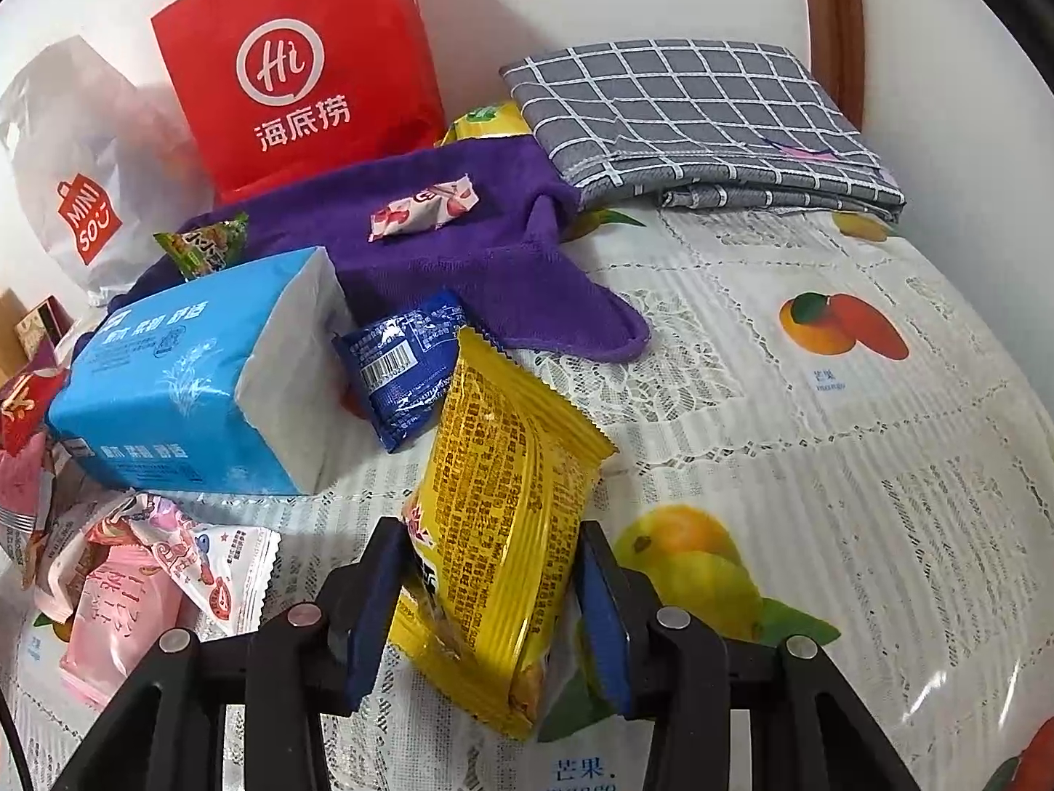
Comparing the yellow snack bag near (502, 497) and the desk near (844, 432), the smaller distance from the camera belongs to the yellow snack bag.
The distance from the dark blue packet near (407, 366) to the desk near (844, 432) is 171 millimetres.
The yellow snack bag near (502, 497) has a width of 44 millimetres.
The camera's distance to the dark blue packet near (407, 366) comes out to 164 millimetres.
